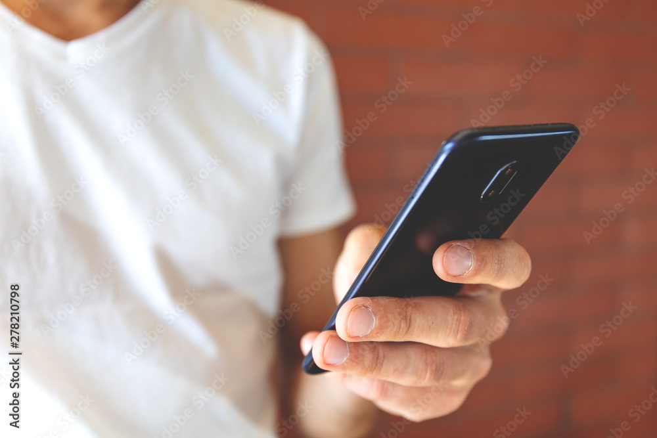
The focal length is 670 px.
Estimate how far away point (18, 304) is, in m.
0.347
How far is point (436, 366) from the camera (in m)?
0.331
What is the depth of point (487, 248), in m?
0.293
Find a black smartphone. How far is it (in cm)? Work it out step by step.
Pixel: (458, 206)
Edges: (305, 358), (569, 123)
Size in pixels = √((569 − 305)² + (358 − 123)²) = 353 px
True size ≈ 14.5 cm
Depth = focal length × true size ÷ size in pixels = 670 × 14.5 ÷ 353 = 27.5 cm
